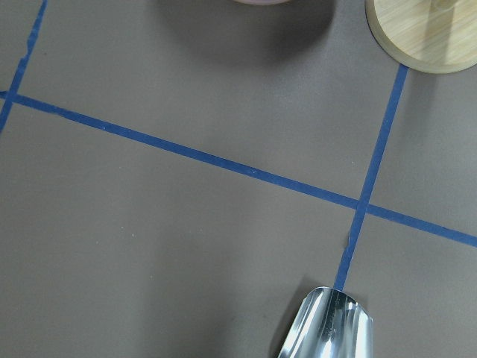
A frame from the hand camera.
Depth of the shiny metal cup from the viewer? 0.33 m
